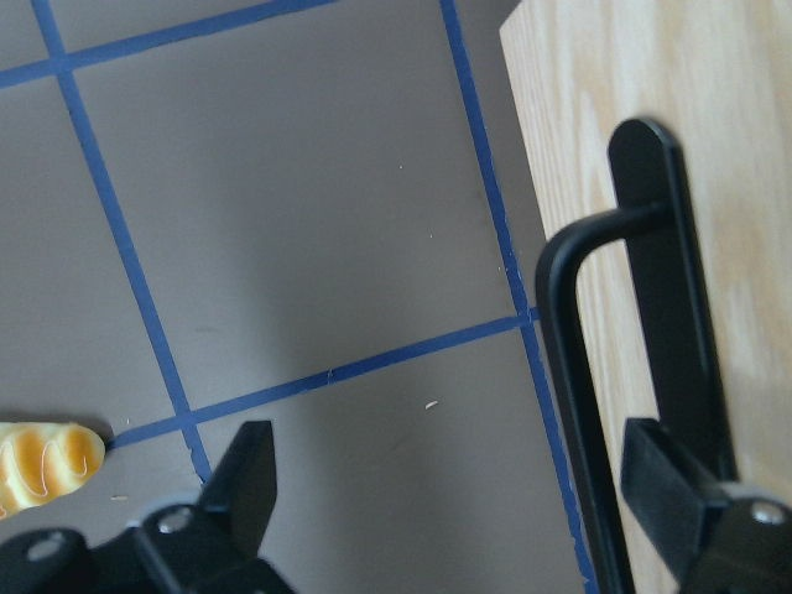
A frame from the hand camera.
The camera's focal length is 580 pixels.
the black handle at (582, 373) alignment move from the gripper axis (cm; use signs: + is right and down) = (3.2, -2.2)
